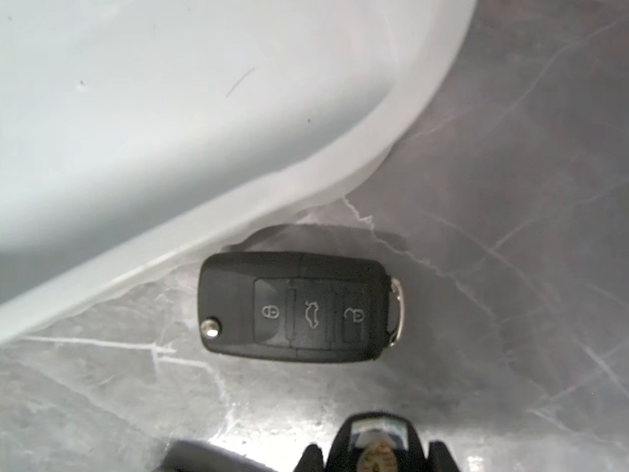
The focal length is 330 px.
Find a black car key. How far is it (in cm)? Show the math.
Pixel: (299, 307)
Edge pixels: (198, 302), (403, 311)
Size in the image = √((403 − 198)² + (311 − 302)²) = 205 px
True size ≈ 7.0 cm
Distance from the camera = focal length × true size ÷ size in the image = 330 × 7.0 ÷ 205 = 11.3 cm
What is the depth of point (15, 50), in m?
0.121
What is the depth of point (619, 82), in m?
0.113
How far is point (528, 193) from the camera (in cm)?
11.7
